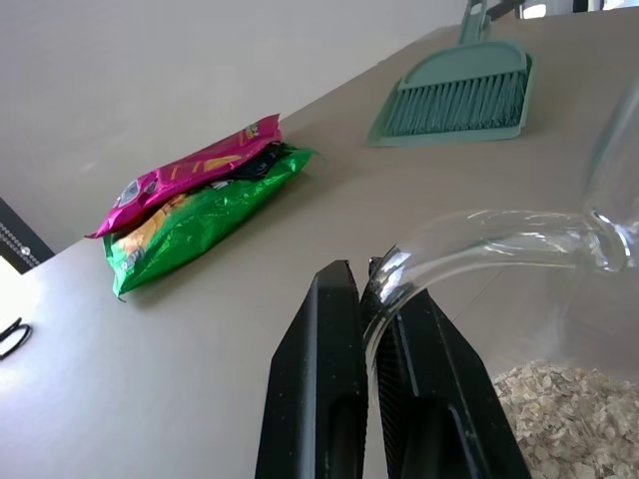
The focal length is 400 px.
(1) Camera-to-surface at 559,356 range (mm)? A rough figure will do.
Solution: approximately 152 mm
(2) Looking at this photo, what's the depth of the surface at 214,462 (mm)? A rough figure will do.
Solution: approximately 171 mm
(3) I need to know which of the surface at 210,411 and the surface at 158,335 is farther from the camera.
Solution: the surface at 158,335
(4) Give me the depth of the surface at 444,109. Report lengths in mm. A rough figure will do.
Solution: approximately 360 mm
